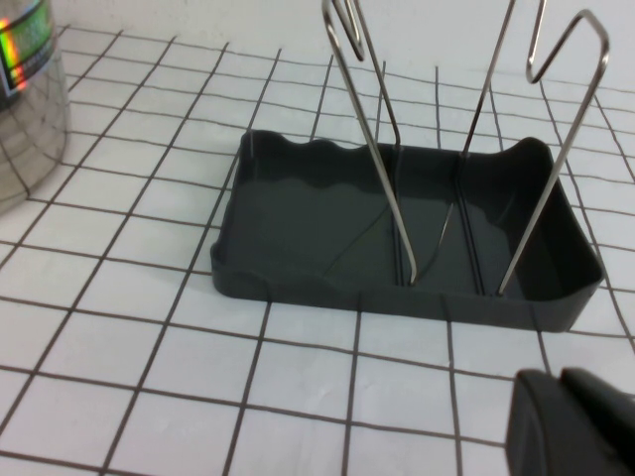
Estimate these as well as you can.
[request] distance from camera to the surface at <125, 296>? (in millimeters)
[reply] approx. 323 millimeters
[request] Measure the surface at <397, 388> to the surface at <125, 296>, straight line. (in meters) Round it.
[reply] approx. 0.15 meters
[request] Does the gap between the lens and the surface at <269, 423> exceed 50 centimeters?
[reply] no
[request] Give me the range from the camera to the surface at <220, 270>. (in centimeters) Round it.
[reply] approx. 32 centimeters
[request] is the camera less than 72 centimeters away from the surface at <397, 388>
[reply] yes
